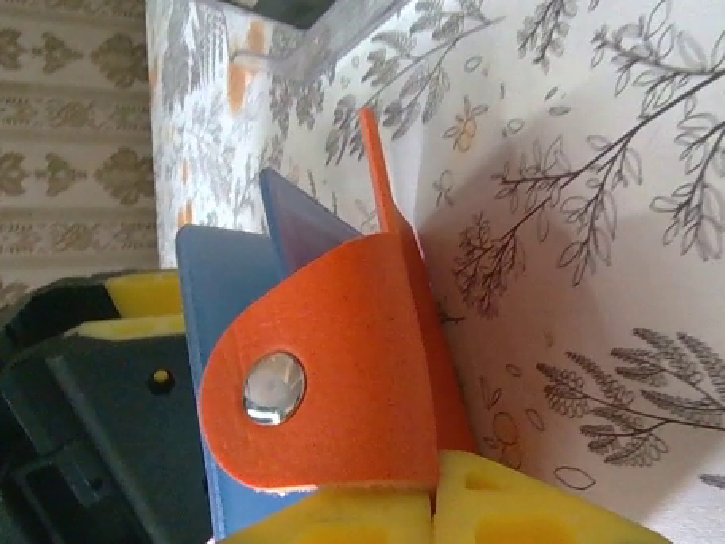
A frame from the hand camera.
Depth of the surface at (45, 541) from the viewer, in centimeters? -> 14.7 cm
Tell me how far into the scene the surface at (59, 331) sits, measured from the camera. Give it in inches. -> 7.7 in
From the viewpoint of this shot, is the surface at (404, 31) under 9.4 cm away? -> no
